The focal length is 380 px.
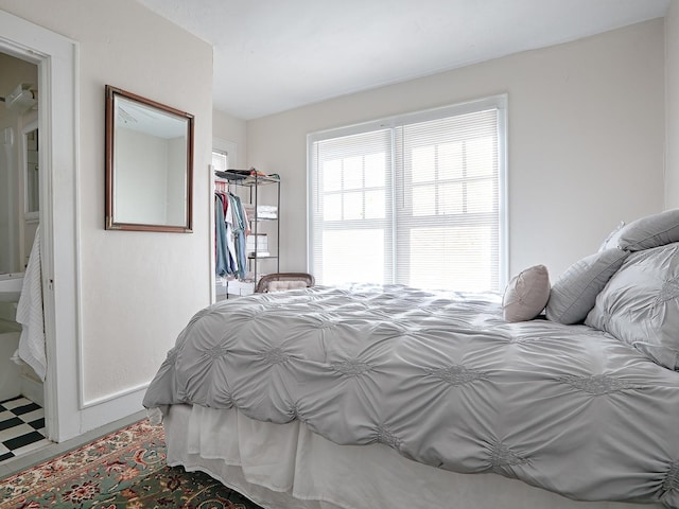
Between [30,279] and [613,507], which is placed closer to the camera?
[613,507]

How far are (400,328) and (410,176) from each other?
257 cm

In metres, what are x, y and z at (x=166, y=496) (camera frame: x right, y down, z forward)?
(-0.73, 1.01, 1.58)

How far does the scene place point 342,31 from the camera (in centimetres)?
280

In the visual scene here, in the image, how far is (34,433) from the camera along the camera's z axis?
219 centimetres

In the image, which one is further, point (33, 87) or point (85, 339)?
point (33, 87)

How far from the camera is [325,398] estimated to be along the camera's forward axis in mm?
1275

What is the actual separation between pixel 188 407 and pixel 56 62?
6.56 ft

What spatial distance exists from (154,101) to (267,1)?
1025 mm

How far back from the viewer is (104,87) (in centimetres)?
235

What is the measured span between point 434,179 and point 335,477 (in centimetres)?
284

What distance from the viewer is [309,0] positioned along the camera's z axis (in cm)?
246

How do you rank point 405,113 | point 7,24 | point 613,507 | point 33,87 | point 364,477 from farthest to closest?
point 405,113 > point 33,87 > point 7,24 > point 364,477 > point 613,507

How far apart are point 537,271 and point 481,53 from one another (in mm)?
2346

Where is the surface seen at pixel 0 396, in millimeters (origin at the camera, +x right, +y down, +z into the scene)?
(-2358, 985, 2629)

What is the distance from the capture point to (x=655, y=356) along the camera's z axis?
1000 mm

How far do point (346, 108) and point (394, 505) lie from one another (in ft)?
12.0

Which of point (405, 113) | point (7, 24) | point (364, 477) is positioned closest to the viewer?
point (364, 477)

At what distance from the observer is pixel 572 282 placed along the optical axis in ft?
4.86

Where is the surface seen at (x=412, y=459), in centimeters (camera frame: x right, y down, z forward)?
(22, 61, 112)

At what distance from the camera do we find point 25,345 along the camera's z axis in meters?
2.14

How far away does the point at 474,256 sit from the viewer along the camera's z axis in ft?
11.0
